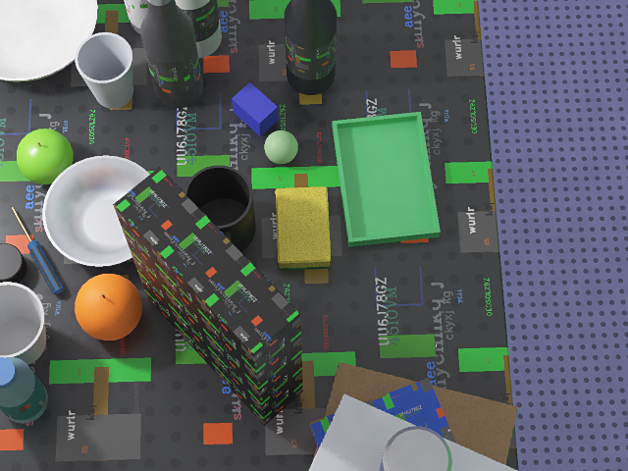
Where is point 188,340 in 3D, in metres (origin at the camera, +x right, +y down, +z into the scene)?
(-0.140, 0.117, 1.480)

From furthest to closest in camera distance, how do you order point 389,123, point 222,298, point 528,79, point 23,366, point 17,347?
point 528,79 → point 389,123 → point 17,347 → point 23,366 → point 222,298

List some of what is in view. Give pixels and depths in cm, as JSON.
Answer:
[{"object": "screwdriver", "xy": [43, 262], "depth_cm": 152.1}, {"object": "cup", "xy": [107, 65], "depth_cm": 160.1}]

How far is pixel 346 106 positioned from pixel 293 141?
0.312 ft

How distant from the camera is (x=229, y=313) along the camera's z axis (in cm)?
121.3

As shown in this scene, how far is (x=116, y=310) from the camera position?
56.98 inches

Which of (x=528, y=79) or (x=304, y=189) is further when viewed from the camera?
(x=528, y=79)

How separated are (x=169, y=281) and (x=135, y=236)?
0.188ft

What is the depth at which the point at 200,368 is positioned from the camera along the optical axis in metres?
1.49

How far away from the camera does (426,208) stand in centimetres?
155.8

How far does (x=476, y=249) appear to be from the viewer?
154.2cm

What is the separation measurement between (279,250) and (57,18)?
16.72 inches

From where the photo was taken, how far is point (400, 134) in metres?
1.59

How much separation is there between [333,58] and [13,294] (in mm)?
460

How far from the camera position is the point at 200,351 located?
1.47 meters

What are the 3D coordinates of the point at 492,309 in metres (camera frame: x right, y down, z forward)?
(0.204, 0.085, 1.516)

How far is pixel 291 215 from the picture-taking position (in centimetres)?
153.0

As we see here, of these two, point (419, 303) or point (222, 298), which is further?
point (419, 303)
